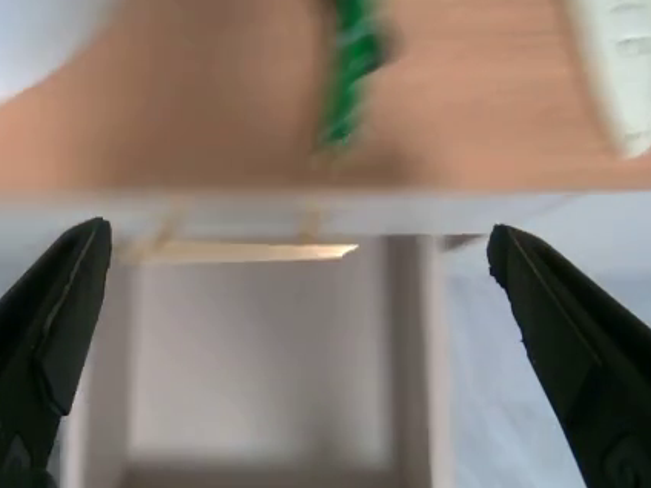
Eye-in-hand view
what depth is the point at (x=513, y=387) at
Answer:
96.8 centimeters, roughly.
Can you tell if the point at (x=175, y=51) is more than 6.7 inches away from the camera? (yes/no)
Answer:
Yes.
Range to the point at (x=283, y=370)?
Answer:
Somewhere near 60.0 centimeters.
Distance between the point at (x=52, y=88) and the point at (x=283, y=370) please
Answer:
It comes to 45.5 centimeters.
